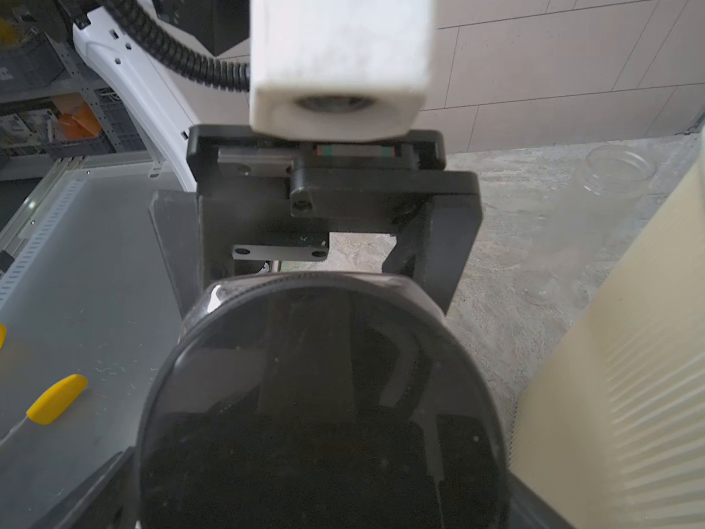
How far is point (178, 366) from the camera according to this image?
0.220 feet

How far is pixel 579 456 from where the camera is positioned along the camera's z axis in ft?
0.751

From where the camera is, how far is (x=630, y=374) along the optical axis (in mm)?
197

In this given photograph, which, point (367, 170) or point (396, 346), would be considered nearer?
point (396, 346)

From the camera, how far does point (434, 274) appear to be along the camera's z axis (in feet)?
0.430

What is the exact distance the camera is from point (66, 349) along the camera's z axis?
16.77 inches

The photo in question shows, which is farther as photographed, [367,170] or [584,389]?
[584,389]

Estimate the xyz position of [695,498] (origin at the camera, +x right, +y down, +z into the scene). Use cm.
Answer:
(12.8, 8.3, 14.6)

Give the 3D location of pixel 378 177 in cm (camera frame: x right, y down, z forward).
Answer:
(0.9, -3.0, 13.1)

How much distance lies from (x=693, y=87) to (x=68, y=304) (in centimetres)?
106.5

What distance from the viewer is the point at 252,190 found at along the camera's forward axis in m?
0.138

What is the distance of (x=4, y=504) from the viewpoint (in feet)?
1.021

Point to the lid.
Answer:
(323,426)

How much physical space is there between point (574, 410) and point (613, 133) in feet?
2.109

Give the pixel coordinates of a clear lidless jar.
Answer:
(617, 170)

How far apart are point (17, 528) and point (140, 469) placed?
0.455 meters

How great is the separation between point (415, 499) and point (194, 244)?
99 mm

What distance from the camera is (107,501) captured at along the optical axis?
6.3 centimetres

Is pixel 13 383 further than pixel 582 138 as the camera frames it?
No
